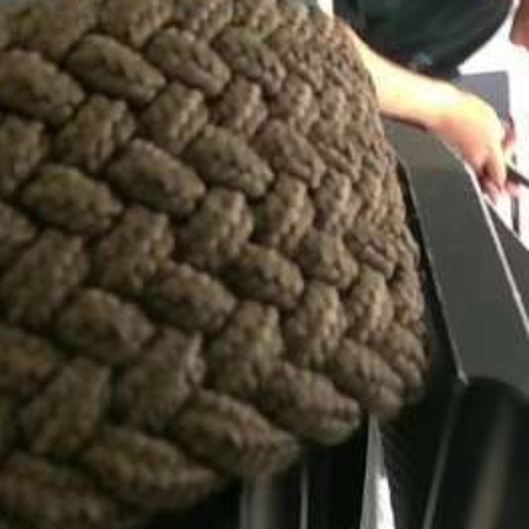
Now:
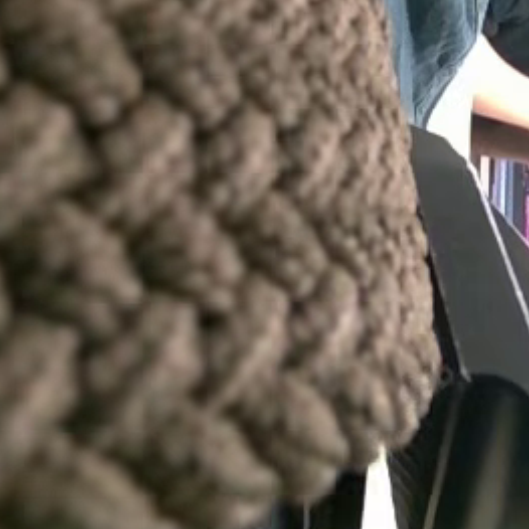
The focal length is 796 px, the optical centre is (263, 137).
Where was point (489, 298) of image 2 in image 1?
on the gripper
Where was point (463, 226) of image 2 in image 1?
on the gripper
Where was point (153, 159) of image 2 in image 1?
moved
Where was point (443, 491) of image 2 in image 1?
on the gripper
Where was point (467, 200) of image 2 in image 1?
on the gripper
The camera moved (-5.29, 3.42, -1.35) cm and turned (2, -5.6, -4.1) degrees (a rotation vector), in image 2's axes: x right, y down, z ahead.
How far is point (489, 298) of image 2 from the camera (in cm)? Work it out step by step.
Match in image 1: it moves with the camera, so can't triangulate
Depth by eye ≈ 6.5 cm
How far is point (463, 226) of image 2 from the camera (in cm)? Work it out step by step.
Match in image 1: it moves with the camera, so can't triangulate
Depth by eye ≈ 7.1 cm
